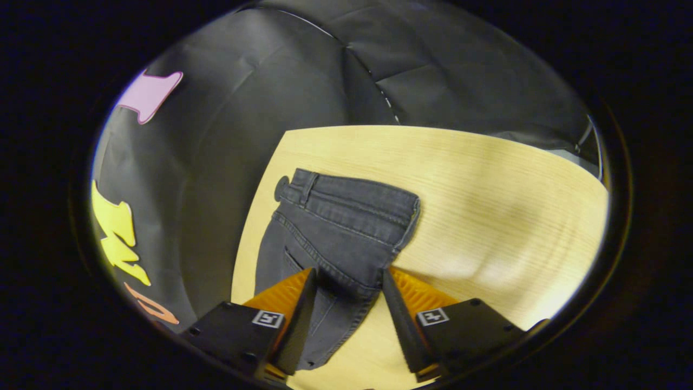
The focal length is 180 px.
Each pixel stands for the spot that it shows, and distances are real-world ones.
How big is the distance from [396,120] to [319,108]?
1.349 ft

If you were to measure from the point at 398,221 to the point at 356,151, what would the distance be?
10.6 cm

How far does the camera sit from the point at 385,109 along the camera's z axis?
61.0cm

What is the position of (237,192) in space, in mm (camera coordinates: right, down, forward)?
(-283, -19, 383)

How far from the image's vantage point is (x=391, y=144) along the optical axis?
0.163 meters

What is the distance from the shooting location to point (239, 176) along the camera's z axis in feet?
1.223

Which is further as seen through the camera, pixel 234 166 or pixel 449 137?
pixel 234 166

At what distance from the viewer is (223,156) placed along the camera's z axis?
0.325m

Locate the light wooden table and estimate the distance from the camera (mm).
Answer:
(487, 216), 94 mm

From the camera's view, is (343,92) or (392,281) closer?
(392,281)

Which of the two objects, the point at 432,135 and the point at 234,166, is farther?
the point at 234,166

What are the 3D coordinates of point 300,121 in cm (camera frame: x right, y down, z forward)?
(-13.1, -24.6, 42.5)

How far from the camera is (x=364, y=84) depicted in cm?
48.2

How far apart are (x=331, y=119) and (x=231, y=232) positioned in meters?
0.468

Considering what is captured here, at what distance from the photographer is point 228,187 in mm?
358

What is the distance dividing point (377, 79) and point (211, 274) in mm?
936

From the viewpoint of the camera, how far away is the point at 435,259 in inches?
4.40

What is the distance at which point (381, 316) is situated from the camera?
12.0 centimetres
